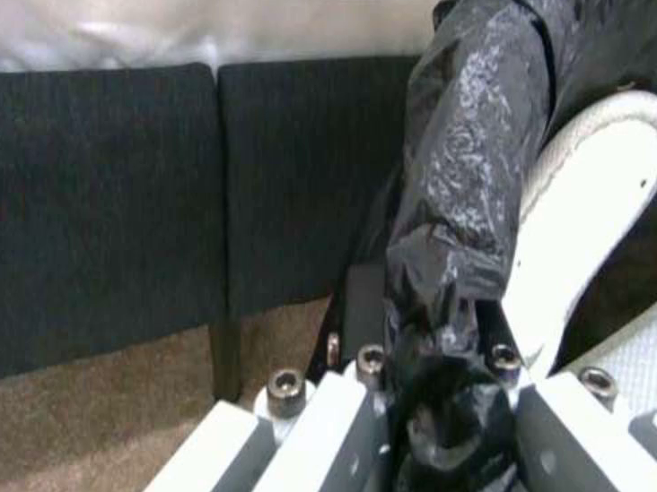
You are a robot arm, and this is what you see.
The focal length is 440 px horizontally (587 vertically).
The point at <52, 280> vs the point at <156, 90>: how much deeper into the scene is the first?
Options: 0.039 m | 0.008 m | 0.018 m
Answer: 0.039 m
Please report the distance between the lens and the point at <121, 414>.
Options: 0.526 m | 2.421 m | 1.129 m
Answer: 0.526 m
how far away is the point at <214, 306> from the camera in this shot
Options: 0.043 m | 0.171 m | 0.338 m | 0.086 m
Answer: 0.338 m
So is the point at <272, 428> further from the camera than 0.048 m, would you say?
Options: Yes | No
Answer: Yes
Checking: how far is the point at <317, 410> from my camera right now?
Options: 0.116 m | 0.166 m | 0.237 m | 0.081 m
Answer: 0.081 m
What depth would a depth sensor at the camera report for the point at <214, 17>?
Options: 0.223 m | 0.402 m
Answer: 0.223 m
